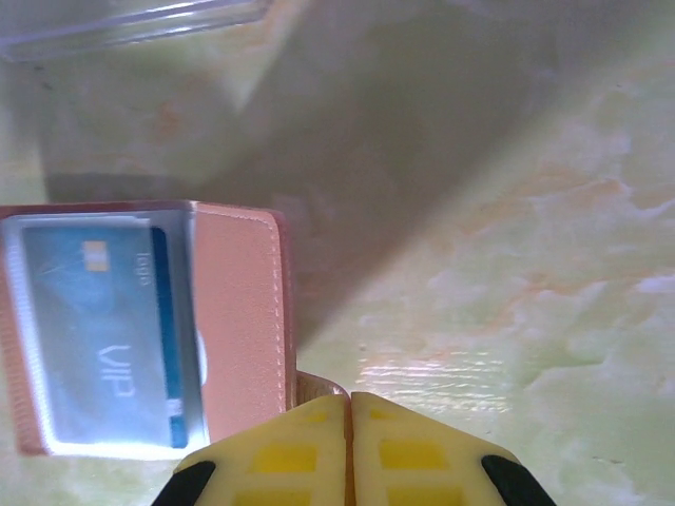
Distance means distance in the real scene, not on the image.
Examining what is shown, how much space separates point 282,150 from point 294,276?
0.046m

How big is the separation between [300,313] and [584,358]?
0.101 meters

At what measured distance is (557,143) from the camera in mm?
128

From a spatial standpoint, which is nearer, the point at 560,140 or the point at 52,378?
the point at 560,140

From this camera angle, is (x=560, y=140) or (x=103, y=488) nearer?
(x=560, y=140)

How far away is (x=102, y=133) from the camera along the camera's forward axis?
0.506 feet

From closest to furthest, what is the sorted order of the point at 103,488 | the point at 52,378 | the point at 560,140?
the point at 560,140 → the point at 52,378 → the point at 103,488

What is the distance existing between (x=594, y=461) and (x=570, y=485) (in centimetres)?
1.3

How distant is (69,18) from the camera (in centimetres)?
14.7

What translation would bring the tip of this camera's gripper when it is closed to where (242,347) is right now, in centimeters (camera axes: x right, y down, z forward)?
(-3.6, -0.4, 4.8)

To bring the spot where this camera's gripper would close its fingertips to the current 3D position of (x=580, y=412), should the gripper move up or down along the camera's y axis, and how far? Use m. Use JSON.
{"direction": "down", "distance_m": 0.020}

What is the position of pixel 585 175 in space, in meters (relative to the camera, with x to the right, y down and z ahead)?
(0.078, -0.025, 0.129)

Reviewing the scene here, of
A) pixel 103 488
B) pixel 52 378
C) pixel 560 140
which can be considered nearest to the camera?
pixel 560 140

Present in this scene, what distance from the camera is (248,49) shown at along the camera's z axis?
139 millimetres

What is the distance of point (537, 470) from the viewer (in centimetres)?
15.0

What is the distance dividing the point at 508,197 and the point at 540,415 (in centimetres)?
7.9

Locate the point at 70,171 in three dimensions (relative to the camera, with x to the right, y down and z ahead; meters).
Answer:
(-0.106, -0.032, 0.160)

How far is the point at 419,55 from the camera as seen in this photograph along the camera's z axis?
0.130m

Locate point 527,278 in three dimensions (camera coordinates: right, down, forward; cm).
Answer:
(6.3, 0.8, 13.8)

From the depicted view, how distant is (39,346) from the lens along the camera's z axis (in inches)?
5.96

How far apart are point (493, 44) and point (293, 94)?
6.5 centimetres

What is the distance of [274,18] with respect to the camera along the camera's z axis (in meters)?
0.136

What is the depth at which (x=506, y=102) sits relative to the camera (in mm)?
129

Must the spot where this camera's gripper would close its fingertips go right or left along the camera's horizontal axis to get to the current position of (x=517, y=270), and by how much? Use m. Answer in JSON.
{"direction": "right", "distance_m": 0.058}

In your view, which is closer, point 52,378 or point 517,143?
point 517,143

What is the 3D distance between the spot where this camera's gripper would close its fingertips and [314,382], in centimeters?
6.2

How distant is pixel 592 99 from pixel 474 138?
0.119 ft
